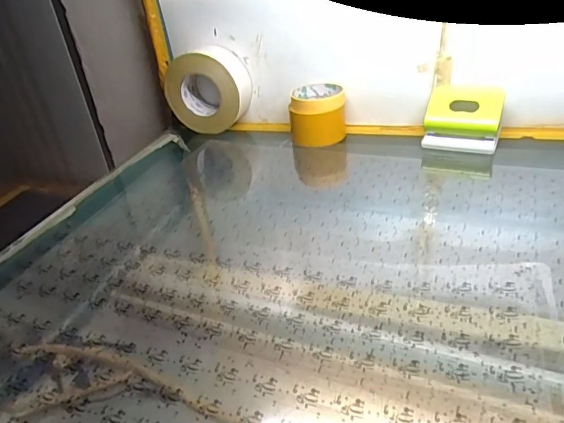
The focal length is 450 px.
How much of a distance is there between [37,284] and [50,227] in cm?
12.5

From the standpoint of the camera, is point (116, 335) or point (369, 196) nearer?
point (116, 335)

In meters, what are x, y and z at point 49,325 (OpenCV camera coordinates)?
(-0.224, 0.110, 0.426)

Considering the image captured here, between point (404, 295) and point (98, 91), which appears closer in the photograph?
point (404, 295)

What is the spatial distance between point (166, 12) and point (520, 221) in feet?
2.114

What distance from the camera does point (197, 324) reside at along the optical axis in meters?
0.406

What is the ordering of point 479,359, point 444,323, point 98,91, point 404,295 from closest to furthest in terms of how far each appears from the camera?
point 479,359
point 444,323
point 404,295
point 98,91

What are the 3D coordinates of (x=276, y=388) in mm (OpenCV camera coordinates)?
(-4, 134, 340)

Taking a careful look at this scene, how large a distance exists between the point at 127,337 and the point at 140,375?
0.050 meters

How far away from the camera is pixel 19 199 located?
3.729ft

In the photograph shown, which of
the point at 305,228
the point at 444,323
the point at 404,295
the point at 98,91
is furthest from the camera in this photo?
the point at 98,91

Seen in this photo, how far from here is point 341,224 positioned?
1.706ft

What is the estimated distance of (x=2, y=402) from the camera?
356 mm

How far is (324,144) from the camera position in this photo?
726 mm

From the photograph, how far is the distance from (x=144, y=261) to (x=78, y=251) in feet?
0.305

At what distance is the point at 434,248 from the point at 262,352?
211 millimetres

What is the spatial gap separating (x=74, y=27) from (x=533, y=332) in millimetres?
965

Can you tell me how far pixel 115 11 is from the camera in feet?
2.963

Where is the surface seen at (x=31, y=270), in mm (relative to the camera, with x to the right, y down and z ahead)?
(-286, 68, 505)

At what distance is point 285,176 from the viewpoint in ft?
2.106

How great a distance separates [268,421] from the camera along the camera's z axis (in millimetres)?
317

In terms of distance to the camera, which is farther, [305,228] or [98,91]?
[98,91]

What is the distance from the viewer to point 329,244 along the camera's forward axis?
1.600 ft
